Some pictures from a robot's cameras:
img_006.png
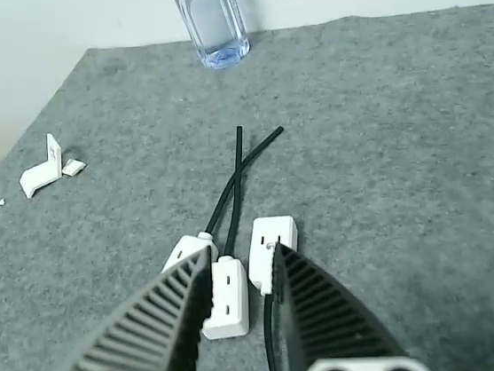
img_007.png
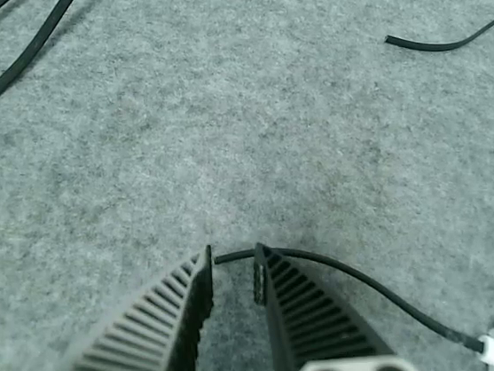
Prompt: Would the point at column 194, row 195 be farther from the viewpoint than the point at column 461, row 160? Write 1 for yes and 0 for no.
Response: 0

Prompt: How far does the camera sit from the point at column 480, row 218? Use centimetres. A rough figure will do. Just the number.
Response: 20

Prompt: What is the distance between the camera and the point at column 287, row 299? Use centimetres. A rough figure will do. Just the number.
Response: 10

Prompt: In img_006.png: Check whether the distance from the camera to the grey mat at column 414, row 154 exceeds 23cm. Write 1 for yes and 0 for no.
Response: 1

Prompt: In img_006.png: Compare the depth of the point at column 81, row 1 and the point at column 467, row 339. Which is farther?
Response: point at column 81, row 1

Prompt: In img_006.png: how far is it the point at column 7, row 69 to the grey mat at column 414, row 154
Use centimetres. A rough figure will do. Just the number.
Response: 65

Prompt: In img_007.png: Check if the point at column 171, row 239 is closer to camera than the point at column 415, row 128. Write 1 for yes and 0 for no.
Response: 1

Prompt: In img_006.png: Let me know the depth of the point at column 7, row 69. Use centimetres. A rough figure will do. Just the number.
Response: 66

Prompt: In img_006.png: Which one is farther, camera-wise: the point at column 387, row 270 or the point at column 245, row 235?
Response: point at column 245, row 235

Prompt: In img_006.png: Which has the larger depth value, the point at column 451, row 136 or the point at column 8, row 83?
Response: point at column 8, row 83

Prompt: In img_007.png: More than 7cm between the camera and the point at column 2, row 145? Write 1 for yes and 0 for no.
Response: 1

